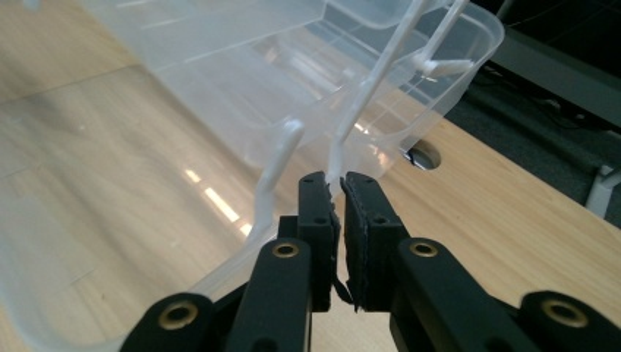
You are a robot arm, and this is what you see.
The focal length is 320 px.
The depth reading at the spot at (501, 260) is 295mm.
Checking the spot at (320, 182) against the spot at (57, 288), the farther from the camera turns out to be the spot at (57, 288).
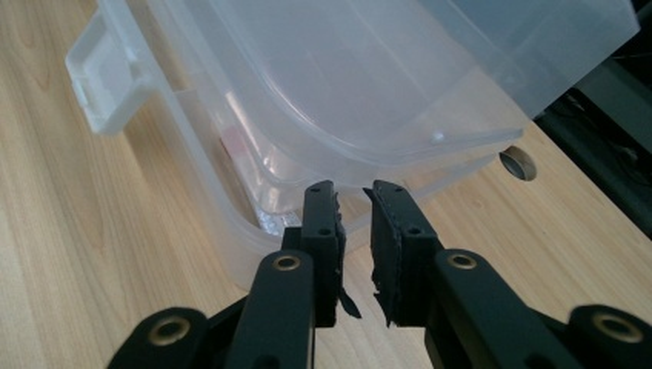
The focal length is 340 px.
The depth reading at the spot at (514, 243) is 313mm.
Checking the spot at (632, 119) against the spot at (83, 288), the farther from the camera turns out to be the spot at (632, 119).
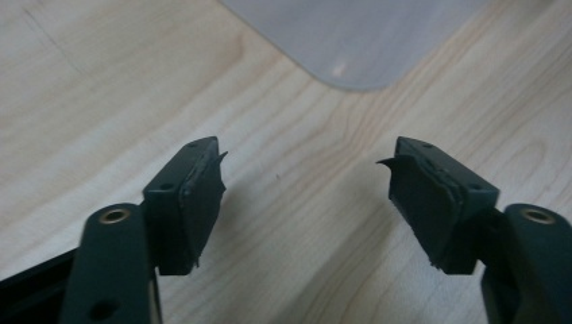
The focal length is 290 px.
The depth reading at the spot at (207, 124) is 123mm.
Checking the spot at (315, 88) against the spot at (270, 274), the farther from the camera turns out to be the spot at (315, 88).
